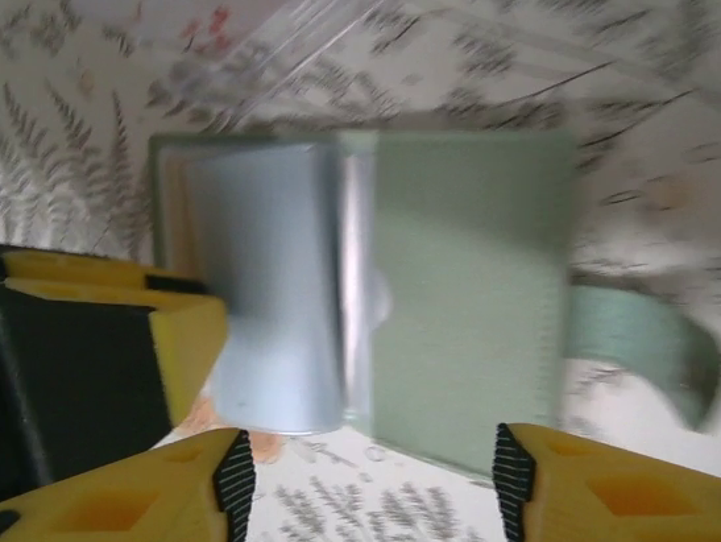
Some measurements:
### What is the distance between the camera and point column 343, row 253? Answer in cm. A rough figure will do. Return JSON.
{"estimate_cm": 17}

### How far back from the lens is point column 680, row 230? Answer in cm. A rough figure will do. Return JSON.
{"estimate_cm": 13}

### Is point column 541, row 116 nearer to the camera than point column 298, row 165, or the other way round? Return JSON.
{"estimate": "point column 541, row 116"}

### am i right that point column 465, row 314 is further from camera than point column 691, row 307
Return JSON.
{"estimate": true}

